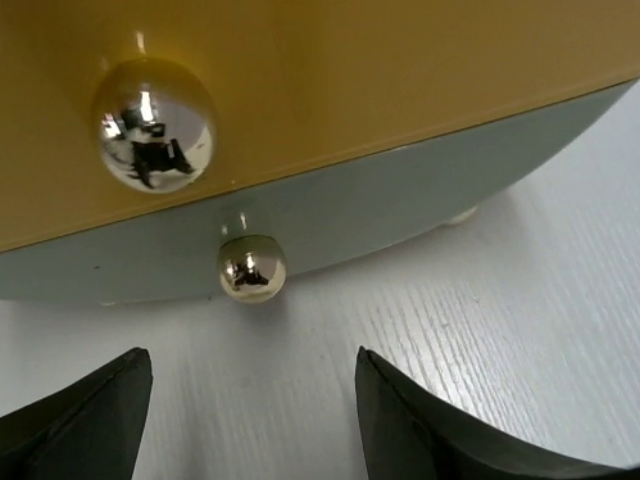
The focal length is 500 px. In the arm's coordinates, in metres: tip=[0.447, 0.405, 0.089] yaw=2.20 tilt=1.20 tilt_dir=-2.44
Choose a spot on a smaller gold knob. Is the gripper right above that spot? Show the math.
Smaller gold knob: at (252, 259)
Going straight down, the gripper lands at: (286, 391)
Error right in the picture ≈ 0.002 m
Error up in the picture ≈ 0.030 m
Picture right, in the arm's axes = (cos(yaw), sin(yaw)) = (cos(2.20), sin(2.20)) = (-0.589, 0.808)
Picture up, in the arm's axes = (-sin(yaw), cos(yaw)) = (-0.808, -0.589)
Move = error right × picture right + error up × picture up = 0.002 × (-0.589, 0.808) + 0.030 × (-0.808, -0.589) = (-0.025, -0.016) m
New position = tip + move = (0.447, 0.405) + (-0.025, -0.016) = (0.422, 0.389) m
Length of the move = √((-0.025)² + (-0.016)²) = 0.030 m
Lined up (within 0.02 m)? 0.030 ≥ 0.02, so no
